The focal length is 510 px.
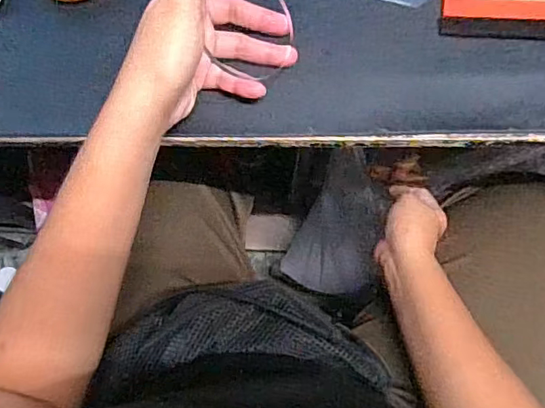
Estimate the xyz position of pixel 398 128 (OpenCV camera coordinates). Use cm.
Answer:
(8.4, -5.2, 36.4)

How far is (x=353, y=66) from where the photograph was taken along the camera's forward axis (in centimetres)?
37.3

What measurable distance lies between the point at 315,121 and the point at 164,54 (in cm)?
12.1

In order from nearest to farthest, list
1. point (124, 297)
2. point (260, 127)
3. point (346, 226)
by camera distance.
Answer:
point (260, 127), point (124, 297), point (346, 226)

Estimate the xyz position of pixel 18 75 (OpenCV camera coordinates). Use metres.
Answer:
(-0.206, -0.104, 0.392)

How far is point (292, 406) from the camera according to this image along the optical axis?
0.35 meters

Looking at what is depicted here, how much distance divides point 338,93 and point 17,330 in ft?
0.88

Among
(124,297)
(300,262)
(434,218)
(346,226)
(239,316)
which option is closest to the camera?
(239,316)

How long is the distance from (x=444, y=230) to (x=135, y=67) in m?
0.37

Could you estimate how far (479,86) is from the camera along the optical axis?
1.220 feet

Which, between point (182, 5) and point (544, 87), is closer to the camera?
point (182, 5)

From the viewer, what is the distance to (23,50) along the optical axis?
15.32 inches

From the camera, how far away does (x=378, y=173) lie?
0.59 meters

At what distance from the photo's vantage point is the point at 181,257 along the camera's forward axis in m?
0.51

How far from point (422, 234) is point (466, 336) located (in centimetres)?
10.7

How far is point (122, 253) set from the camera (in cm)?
33.9

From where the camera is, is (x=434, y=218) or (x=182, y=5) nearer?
(x=182, y=5)

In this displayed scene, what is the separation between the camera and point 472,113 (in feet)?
1.21

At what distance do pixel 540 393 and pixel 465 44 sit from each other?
346mm

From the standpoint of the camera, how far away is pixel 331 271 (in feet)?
2.45

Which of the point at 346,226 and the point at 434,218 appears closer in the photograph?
the point at 434,218

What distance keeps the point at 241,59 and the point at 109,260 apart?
0.548 ft

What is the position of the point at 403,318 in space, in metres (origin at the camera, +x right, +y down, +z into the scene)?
(0.114, 0.102, 0.479)
